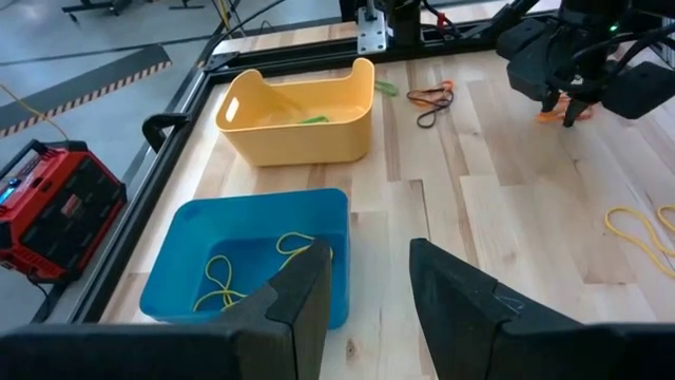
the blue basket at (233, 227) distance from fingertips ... 31.0 cm
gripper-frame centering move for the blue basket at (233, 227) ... 13.3 cm to the left, 11.4 cm down
